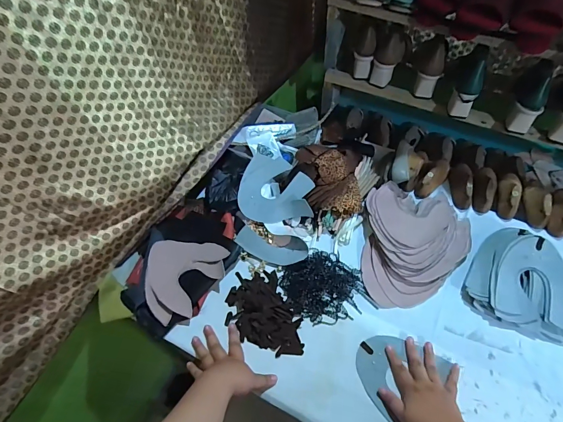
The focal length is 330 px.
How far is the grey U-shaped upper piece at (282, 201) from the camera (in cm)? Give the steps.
Edges: (239, 187), (314, 186)
Real span ≈ 18.0 cm
Span in pixels = √((314 − 239)² + (187 − 186)²) = 75 px
Distance = focal length × real span / span in pixels = 330 × 18.0 / 75 = 79.2 cm
